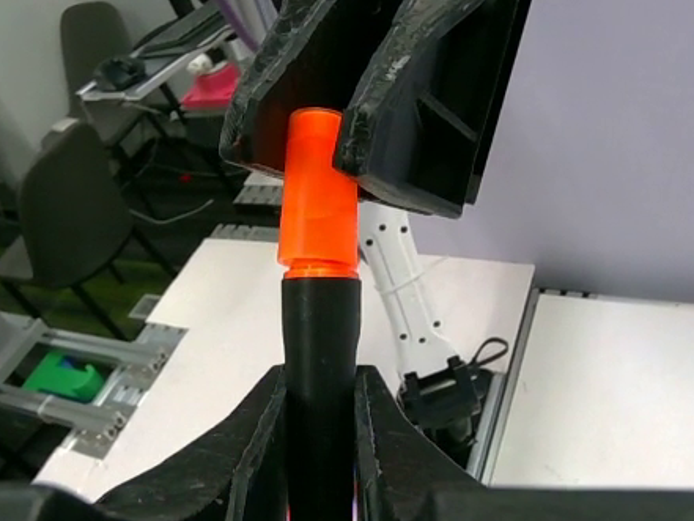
From the look of it, the point at 527,320 is eight hundred thirty-seven millimetres from the camera.
Checking the point at 8,98 against the point at 57,334, the one with less depth is the point at 57,334.
Between the point at 44,386 and the point at 612,476, the distance is eight hundred thirty-six millimetres.
Measured from the camera, the farther of the point at 44,386 and the point at 619,474 is the point at 44,386.
In this image, the depth of the point at 612,476 is roughly six hundred fifty-two millimetres.
Seen from the camera, the point at 232,276 lies at a depth of one thousand fifty-four millimetres.
The point at 8,98 and the point at 619,474 sit about two thousand six hundred eighty-four millimetres from each other.
